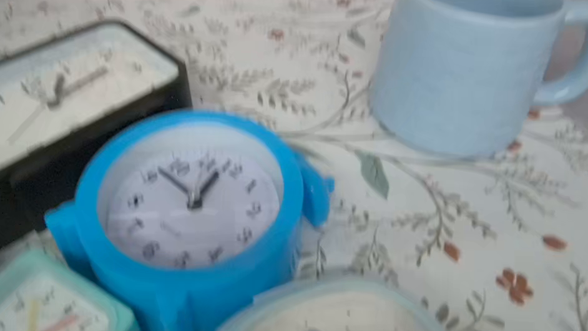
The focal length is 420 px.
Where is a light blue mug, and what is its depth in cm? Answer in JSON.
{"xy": [447, 83], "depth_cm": 23.6}
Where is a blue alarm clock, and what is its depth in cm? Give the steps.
Pixel: (197, 192)
Endpoints: (117, 296), (272, 133)
Size in pixels = sqrt((272 - 117)^2 + (296 - 133)^2) = 225 px
True size: about 10.3 cm
Depth = focal length * true size / size in pixels = 420 * 10.3 / 225 = 19.2 cm
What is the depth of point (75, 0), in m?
0.413
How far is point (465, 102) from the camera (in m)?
0.239
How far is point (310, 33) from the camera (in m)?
0.375
